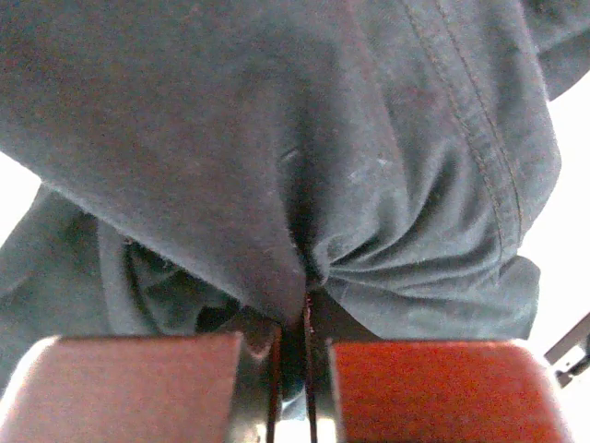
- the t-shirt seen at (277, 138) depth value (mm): 114
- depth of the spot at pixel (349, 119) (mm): 117
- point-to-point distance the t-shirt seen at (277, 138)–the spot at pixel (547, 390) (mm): 97
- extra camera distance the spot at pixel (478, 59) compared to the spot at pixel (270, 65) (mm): 33
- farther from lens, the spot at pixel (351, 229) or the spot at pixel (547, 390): spot at pixel (351, 229)
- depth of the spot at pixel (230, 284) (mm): 97
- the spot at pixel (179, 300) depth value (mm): 122
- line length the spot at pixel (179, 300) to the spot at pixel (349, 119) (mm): 83
